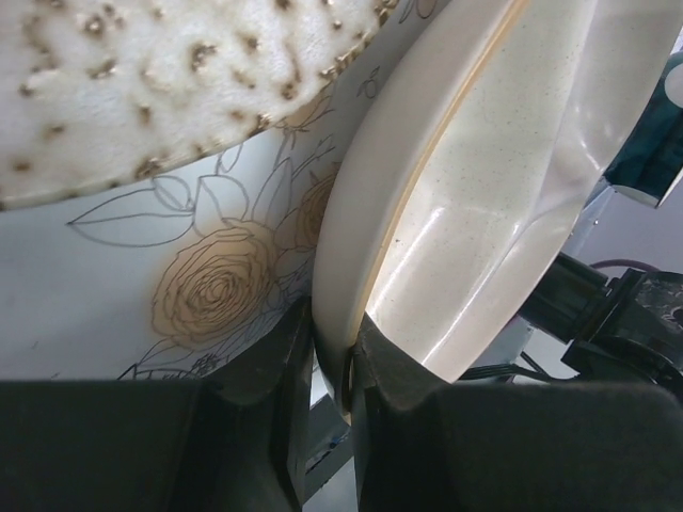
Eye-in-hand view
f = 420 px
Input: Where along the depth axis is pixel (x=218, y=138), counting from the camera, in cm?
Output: Approx. 7.6 cm.
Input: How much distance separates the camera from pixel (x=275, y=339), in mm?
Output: Approx. 103 mm.
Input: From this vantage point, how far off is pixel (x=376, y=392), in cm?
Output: Approx. 7.1 cm.
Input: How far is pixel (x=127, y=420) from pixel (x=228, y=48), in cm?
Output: Approx. 6.6 cm.
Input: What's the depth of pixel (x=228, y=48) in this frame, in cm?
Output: Approx. 7.5 cm.
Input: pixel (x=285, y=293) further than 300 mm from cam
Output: No.
